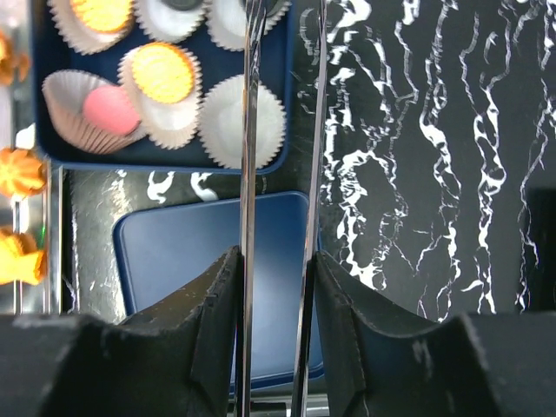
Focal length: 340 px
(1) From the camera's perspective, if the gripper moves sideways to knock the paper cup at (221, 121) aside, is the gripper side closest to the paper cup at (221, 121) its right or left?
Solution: Left.
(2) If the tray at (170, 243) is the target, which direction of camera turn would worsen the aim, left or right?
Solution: Right.
